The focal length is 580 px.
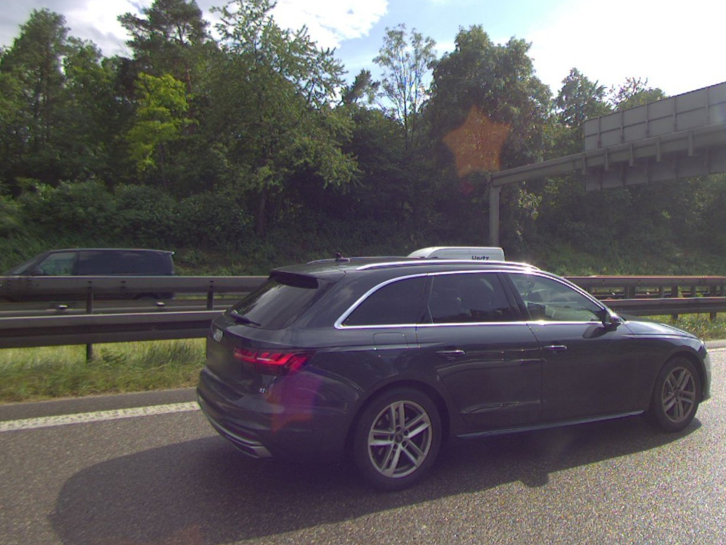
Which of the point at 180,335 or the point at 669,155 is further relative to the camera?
the point at 669,155

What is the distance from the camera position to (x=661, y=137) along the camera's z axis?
927 inches

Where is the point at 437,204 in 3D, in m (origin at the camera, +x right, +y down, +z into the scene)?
(5.75, -5.05, 44.45)

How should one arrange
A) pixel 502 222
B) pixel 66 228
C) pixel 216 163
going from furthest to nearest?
pixel 502 222, pixel 216 163, pixel 66 228

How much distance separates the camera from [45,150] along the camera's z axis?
36202 millimetres

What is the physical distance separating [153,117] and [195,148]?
467 centimetres

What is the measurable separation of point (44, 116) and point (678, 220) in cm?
5533

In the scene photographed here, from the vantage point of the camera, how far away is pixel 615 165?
2667 centimetres

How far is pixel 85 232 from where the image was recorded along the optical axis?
30572mm

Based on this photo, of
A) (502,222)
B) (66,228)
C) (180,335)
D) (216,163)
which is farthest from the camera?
(502,222)

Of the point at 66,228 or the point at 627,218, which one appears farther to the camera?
the point at 627,218

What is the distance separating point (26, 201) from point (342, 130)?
16833 millimetres

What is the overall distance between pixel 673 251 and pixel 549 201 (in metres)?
11.8

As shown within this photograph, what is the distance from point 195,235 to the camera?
110ft

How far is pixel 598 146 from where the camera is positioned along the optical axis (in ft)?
86.7

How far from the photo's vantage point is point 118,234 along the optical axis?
31593 millimetres

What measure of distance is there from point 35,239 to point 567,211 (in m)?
39.1

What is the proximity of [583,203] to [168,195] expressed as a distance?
111 feet

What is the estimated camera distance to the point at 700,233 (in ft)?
182

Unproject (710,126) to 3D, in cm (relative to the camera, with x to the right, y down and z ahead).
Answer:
(1352, -545, 2150)

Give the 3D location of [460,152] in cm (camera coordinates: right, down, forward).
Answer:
(806, -945, 4710)

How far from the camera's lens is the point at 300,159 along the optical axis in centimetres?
3182

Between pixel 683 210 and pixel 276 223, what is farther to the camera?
pixel 683 210
